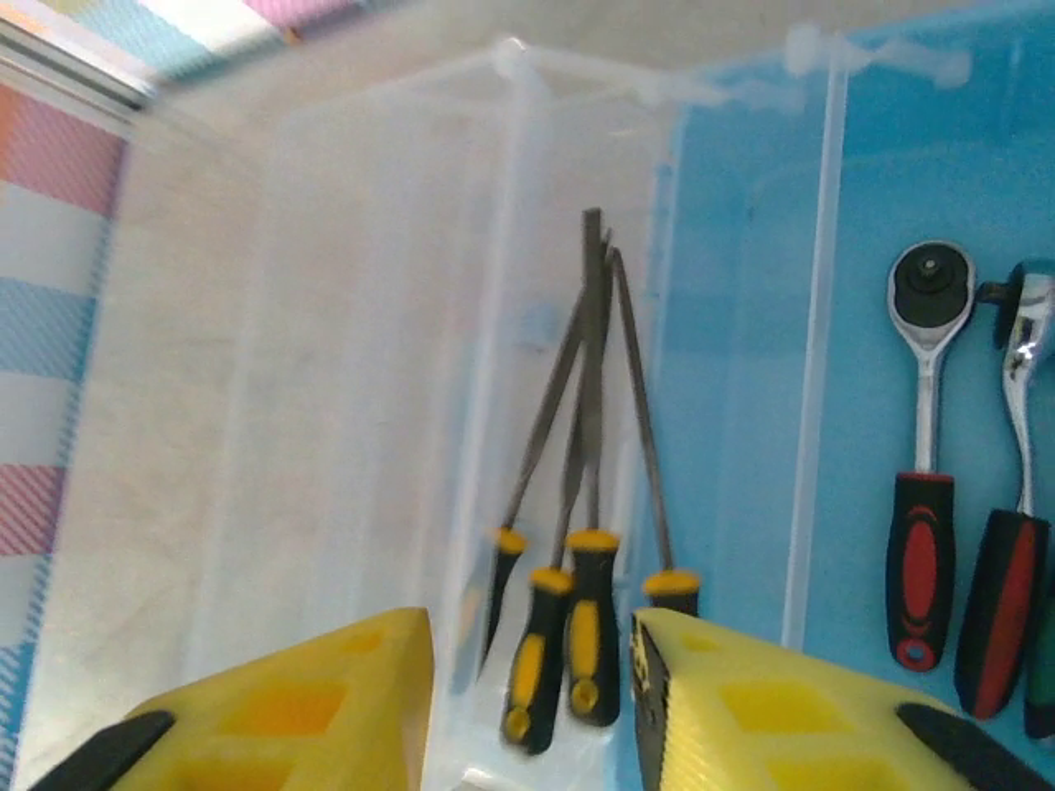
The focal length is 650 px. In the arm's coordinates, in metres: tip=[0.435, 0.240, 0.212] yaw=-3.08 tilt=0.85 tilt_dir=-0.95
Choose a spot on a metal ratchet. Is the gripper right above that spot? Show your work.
Metal ratchet: at (923, 478)
Going straight down, the gripper lands at: (782, 579)
Gap right in the picture ~ 0.051 m
Gap up in the picture ~ 0.034 m
Picture right, in the arm's axes = (cos(yaw), sin(yaw)) = (cos(-3.08), sin(-3.08)) = (-0.998, -0.062)
Picture up, in the arm's axes = (-sin(yaw), cos(yaw)) = (0.062, -0.998)
Move = gap right * picture right + gap up * picture up = 0.051 * (-0.998, -0.062) + 0.034 * (0.062, -0.998) = (-0.049, -0.037) m
Goal = tip + move = (0.435, 0.240) + (-0.049, -0.037) = (0.386, 0.203) m
Length of the move = sqrt((-0.049)**2 + (-0.037)**2) = 0.061 m
Lined up (within 0.02 m)? 0.061 >= 0.02, so no
